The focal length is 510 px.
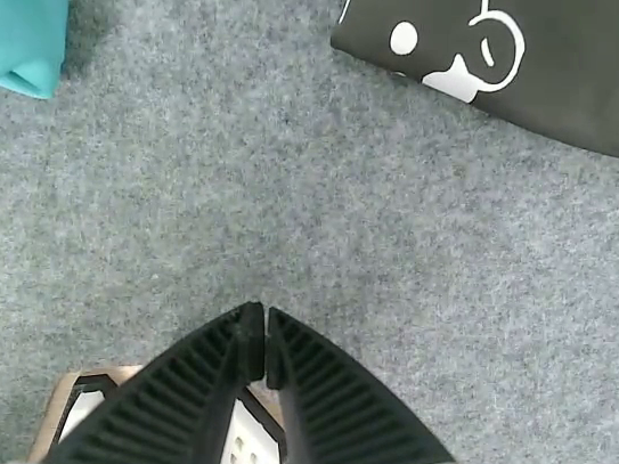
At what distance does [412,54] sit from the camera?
0.192 m

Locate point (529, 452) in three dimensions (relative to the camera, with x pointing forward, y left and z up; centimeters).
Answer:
(26.5, -11.2, -11.2)

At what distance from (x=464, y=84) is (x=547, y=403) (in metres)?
0.164

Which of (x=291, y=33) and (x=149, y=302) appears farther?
(x=149, y=302)

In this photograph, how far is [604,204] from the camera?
23.2 centimetres

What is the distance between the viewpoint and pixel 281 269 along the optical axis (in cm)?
22.8

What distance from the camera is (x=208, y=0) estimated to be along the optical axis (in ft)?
0.641

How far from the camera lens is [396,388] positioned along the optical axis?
0.248 m

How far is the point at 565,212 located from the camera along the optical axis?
23.1cm

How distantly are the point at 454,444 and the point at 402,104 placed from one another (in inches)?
6.63

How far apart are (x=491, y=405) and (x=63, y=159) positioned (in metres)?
0.226

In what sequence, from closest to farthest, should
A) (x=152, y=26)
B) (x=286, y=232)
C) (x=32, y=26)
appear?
(x=32, y=26)
(x=152, y=26)
(x=286, y=232)

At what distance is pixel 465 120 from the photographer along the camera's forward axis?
0.708 feet

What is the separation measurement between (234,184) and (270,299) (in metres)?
0.055

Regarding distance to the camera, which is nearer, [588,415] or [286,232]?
[286,232]

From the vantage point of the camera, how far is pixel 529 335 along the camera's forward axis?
247mm

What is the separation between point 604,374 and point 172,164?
22.9 cm

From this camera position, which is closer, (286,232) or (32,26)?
(32,26)

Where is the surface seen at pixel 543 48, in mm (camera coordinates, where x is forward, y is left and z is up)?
(198, -88, 69)

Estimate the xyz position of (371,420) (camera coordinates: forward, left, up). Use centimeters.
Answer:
(9.2, -1.1, -3.4)

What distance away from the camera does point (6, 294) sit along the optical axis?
222 millimetres

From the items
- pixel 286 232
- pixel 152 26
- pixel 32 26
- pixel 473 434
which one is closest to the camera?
pixel 32 26
